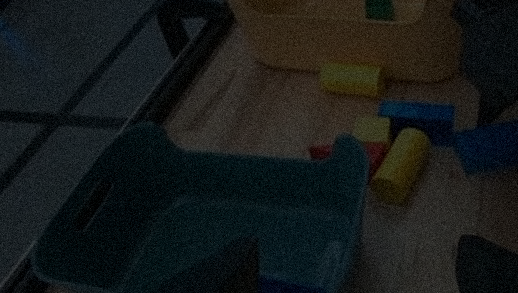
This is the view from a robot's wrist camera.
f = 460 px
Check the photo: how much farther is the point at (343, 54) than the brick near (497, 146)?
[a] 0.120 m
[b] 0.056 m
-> [a]
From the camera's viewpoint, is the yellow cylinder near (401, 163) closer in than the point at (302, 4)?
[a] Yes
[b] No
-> [a]
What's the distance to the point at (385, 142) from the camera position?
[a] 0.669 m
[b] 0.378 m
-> [b]
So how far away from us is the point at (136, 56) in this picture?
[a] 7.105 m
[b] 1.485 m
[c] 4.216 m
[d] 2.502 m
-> [d]
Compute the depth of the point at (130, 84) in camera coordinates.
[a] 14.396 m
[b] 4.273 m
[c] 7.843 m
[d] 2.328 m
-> [d]
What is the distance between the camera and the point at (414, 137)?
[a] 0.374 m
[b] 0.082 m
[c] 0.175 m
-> [a]
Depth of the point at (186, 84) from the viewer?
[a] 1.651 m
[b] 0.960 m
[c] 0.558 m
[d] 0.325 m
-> [c]
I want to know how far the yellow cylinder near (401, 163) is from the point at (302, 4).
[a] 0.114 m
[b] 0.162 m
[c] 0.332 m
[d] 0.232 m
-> [c]
